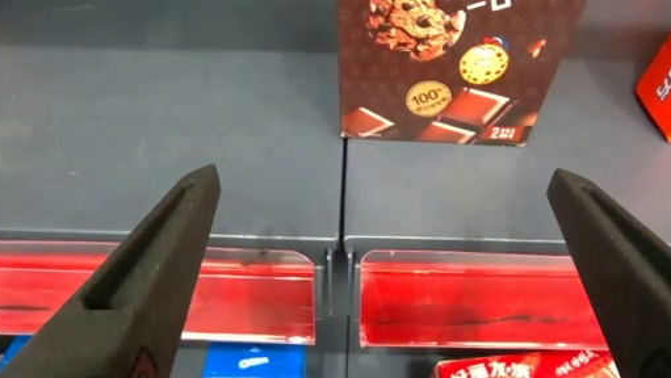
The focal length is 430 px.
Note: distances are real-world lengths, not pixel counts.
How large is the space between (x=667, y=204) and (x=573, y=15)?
0.334 feet

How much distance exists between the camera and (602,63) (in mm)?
254

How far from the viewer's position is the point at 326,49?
26.7cm

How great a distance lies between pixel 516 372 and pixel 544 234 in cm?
32.2

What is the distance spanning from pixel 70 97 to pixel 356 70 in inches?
6.49

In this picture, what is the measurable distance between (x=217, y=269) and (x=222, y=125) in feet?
0.28

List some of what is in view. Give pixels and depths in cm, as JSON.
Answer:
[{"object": "brown box", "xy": [465, 43], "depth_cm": 17.3}]

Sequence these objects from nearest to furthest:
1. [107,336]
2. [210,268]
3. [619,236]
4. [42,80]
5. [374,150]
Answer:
[107,336]
[619,236]
[210,268]
[374,150]
[42,80]

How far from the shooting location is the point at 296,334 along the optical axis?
19.5 cm

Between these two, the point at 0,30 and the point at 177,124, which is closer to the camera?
the point at 177,124

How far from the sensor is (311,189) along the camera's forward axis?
20.1 cm

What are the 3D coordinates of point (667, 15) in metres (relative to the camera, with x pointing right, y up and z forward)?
(0.234, 0.123, 0.291)

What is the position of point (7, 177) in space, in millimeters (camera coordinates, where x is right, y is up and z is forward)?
(-154, 5, 208)

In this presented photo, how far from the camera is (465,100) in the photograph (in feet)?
0.64

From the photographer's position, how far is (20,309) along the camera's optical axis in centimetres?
19.3

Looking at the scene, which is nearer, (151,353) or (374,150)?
(151,353)

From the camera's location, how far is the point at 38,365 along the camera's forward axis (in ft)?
0.22

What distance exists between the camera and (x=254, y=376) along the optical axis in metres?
0.42
